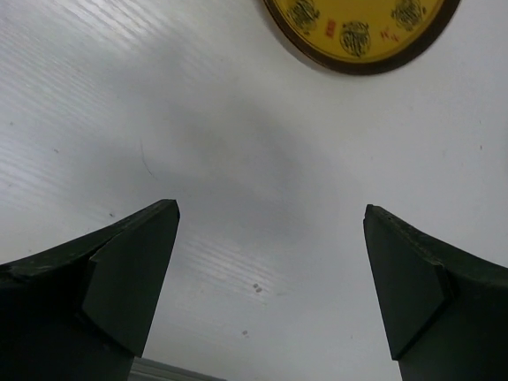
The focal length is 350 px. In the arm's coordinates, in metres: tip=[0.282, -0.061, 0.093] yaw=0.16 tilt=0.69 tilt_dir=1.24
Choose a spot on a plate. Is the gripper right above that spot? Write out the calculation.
Plate: pixel (362, 14)
Spot straight below the gripper: (226, 163)
Gap right in the picture ≈ 0.091 m
Gap up in the picture ≈ 0.094 m
Picture right, in the arm's axes = (cos(yaw), sin(yaw)) = (cos(0.16), sin(0.16)) = (0.987, 0.159)
Picture up, in the arm's axes = (-sin(yaw), cos(yaw)) = (-0.159, 0.987)
Move = gap right × picture right + gap up × picture up = 0.091 × (0.987, 0.159) + 0.094 × (-0.159, 0.987) = (0.075, 0.107) m
Target = tip + move = (0.282, -0.061) + (0.075, 0.107) = (0.357, 0.046) m
Length of the move = √(0.075² + 0.107²) = 0.131 m
Lined up (within 0.02 m)? 0.131 ≥ 0.02, so no
